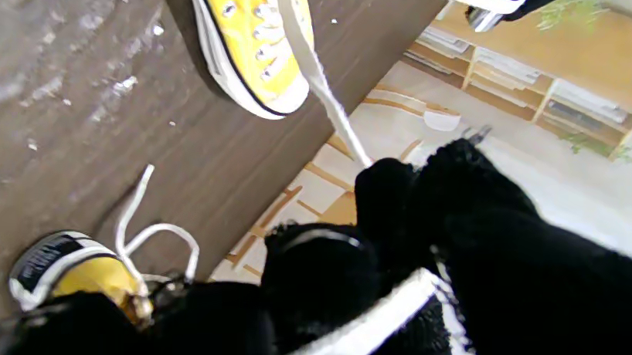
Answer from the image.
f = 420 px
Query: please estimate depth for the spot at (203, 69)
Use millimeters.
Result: Around 322 mm.
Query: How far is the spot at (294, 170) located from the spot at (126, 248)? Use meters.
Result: roughly 0.284 m
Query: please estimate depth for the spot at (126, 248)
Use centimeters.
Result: That's 33.5 cm.
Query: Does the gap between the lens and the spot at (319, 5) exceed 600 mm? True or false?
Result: False
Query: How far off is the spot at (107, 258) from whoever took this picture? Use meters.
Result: 0.257 m from the camera.
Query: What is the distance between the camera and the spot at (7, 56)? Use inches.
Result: 7.2 in or so.
